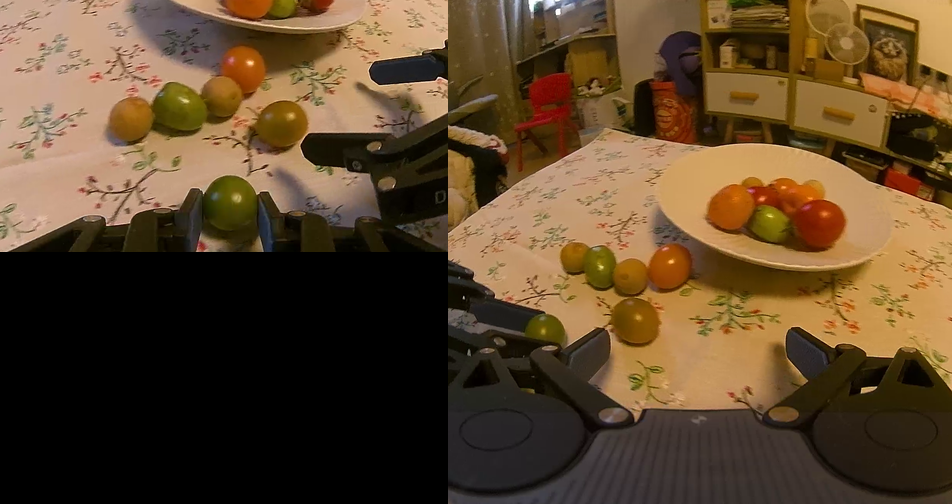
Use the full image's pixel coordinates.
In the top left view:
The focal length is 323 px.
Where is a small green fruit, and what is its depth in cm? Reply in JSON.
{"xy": [230, 202], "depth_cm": 14.1}
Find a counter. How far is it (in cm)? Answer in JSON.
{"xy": [23, 71], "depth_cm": 22.0}
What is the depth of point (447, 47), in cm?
18.3
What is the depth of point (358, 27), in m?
0.298
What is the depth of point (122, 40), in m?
0.250
